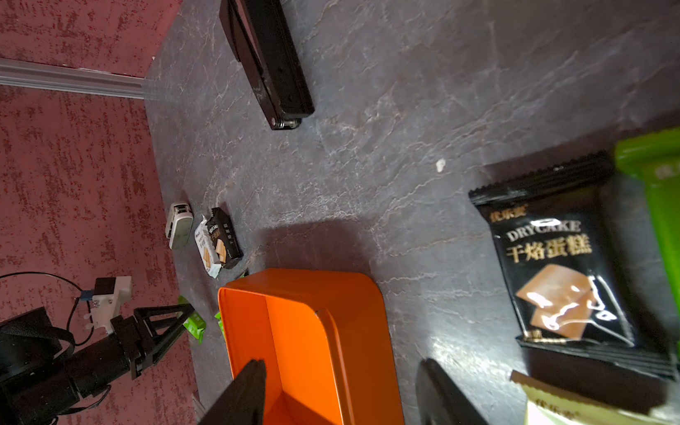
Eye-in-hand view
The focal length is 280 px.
> Estimate, in the real 3D scene, the distance from the spot at pixel (261,390) to the spot at pixel (30,78). (in millimetres) Digits only.
784
> What's the depth of the spot at pixel (649,126) in this frame in millimetres? Digits only.
111
> How far is the spot at pixel (261,390) from me, looking through this camera in millimetres? Digits only.
84
> Could you check which is nearer to the camera, the spot at pixel (30,78) or the spot at pixel (566,405)?
spot at pixel (566,405)
> In the actual world, the spot at pixel (566,405) is how far from the spot at pixel (158,421) in millimetres? Digits only.
855
